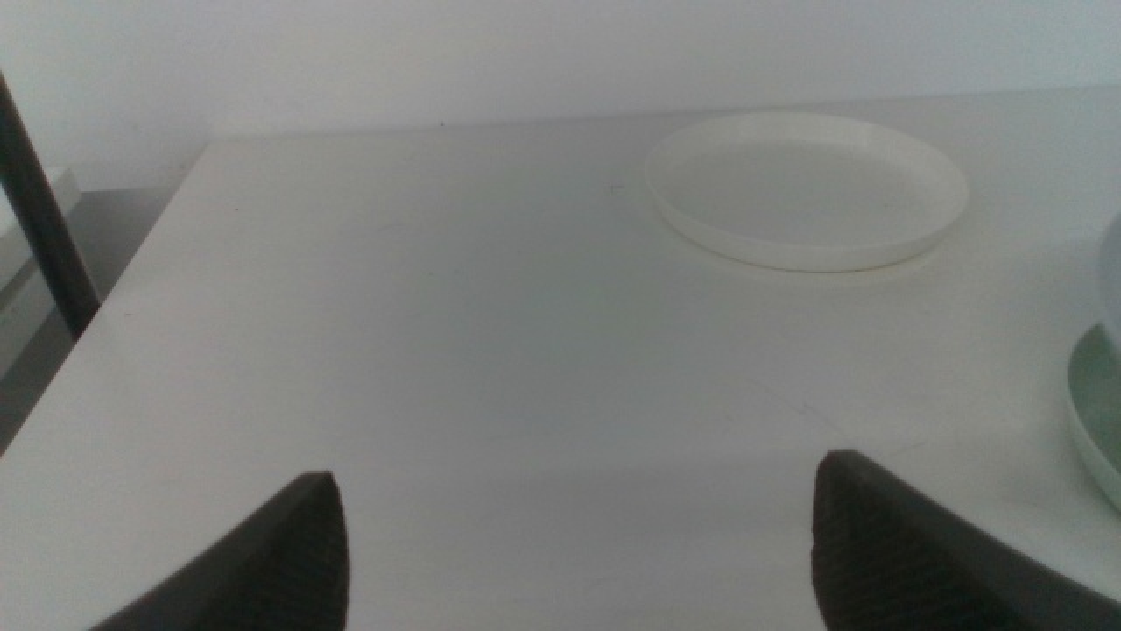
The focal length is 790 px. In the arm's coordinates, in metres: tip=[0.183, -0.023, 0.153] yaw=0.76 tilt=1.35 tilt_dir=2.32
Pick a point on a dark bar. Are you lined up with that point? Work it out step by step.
Dark bar: at (37, 211)
Where the gripper would land if lowered vertically: below the image
Offset right in the image ≈ -0.253 m
Offset up in the image ≈ 0.268 m
Image right, in the arm's axes = (cos(yaw), sin(yaw)) = (cos(0.76), sin(0.76)) = (0.725, 0.689)
Image up, in the arm's axes = (-sin(yaw), cos(yaw)) = (-0.689, 0.725)
Move = offset right × image right + offset up × image up = -0.253 × (0.725, 0.689) + 0.268 × (-0.689, 0.725) = (-0.368, 0.020) m
Goal = tip + move = (0.183, -0.023) + (-0.368, 0.020) = (-0.185, -0.003) m
Distance to move = √((-0.368)² + 0.020²) = 0.369 m
Lined up (within 0.02 m)? 0.369 ≥ 0.02, so no
